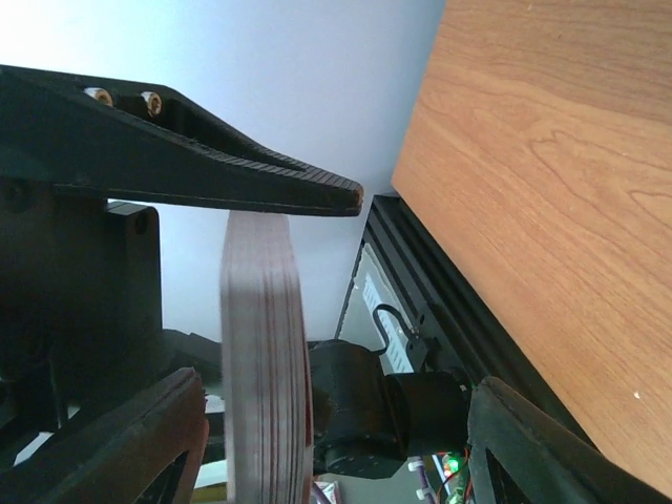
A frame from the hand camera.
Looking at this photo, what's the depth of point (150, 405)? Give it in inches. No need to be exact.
Depth: 3 inches.
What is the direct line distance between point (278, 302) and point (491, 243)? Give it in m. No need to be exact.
Somewhere around 0.28 meters.
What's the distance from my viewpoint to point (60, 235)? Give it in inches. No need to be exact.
I'd estimate 4 inches.
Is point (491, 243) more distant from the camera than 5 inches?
Yes
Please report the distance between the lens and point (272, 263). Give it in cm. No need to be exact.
The depth is 7 centimeters.
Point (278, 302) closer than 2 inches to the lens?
No
